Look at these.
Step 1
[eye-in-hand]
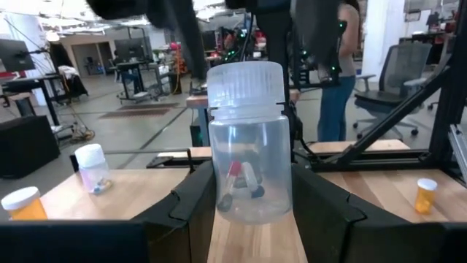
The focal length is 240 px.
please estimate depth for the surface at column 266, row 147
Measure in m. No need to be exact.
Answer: 0.1
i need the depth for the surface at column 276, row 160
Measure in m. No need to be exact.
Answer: 0.1
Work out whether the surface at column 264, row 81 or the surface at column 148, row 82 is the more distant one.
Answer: surface at column 148, row 82
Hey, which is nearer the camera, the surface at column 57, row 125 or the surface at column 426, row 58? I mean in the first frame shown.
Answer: surface at column 426, row 58
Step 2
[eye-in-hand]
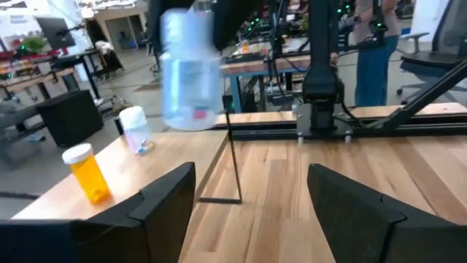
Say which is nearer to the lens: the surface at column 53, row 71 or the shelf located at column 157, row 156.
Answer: shelf located at column 157, row 156
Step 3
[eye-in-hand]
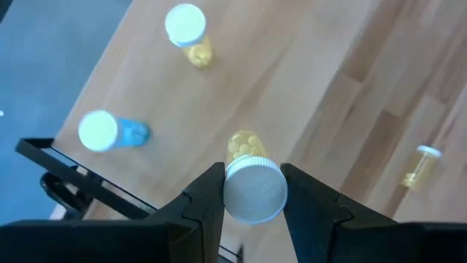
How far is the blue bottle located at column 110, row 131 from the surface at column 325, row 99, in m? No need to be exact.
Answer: 0.3
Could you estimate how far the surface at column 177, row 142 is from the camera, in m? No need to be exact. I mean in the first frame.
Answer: 3.0
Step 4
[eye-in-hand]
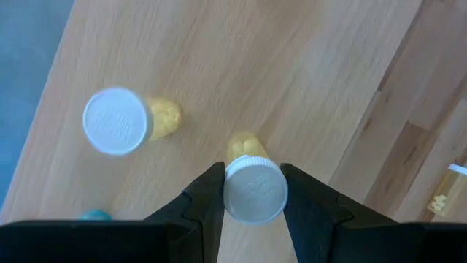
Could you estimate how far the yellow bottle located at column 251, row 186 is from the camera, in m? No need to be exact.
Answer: 0.1
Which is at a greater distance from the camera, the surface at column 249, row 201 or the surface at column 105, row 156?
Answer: surface at column 105, row 156
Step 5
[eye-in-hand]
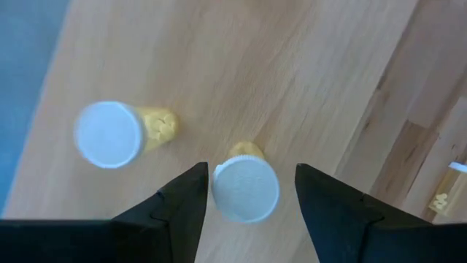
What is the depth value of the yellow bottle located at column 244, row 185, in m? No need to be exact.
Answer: 0.1
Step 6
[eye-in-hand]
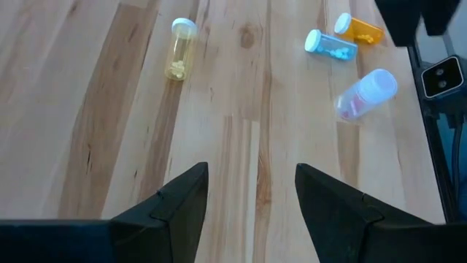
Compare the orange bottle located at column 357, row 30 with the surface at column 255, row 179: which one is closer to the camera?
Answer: surface at column 255, row 179
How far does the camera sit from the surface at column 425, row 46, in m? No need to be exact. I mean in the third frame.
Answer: 0.3
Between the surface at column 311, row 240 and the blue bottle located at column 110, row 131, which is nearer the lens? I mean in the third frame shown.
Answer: surface at column 311, row 240
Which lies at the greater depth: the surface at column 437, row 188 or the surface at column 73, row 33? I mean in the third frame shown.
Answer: surface at column 73, row 33
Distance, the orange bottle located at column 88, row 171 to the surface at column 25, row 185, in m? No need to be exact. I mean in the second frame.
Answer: 2.7
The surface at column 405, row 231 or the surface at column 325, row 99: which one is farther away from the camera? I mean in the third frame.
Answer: surface at column 325, row 99
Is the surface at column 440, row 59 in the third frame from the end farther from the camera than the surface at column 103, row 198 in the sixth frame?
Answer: yes
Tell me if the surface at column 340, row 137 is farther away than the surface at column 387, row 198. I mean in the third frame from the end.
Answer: no
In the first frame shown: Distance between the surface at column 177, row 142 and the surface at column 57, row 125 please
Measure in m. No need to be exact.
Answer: 2.1
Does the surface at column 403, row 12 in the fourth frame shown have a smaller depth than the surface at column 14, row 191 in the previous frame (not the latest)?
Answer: yes
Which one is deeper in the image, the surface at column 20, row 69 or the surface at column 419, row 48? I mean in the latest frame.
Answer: surface at column 419, row 48
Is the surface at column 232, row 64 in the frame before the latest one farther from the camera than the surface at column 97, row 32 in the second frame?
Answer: no
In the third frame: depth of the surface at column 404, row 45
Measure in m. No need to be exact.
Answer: 0.4
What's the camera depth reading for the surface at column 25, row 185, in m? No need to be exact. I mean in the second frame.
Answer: 2.2
